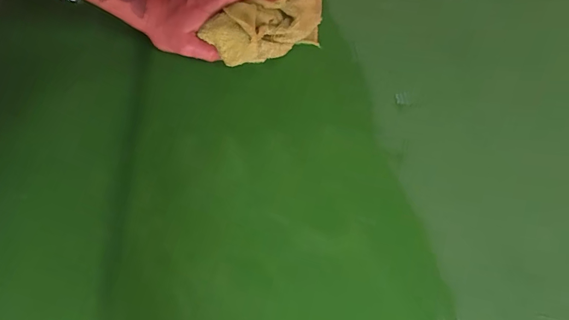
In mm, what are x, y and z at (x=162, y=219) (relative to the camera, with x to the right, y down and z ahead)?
(-129, 62, 389)

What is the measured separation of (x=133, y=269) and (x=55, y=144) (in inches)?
7.39

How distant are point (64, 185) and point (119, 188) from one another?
6.7 cm

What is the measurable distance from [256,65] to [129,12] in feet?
0.49

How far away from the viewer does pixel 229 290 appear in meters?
0.38

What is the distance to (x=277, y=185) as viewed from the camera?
15.64 inches

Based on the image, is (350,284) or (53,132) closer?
(350,284)

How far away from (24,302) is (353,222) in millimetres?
348

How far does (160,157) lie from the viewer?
1.348ft

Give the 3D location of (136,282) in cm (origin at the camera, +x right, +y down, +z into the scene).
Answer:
(-15.2, 12.6, 38.1)

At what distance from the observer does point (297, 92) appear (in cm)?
41.4

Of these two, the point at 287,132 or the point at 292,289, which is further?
the point at 287,132

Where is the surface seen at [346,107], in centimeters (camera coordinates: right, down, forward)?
(6.4, -5.6, 40.7)

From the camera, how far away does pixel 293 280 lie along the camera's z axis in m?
0.37

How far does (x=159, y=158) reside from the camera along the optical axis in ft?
1.35

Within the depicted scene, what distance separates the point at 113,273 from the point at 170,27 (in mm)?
273

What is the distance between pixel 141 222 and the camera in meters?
0.39

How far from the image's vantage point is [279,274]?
1.233 ft

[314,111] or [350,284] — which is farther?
[314,111]

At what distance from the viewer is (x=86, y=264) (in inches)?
15.19

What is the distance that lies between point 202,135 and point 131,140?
92mm
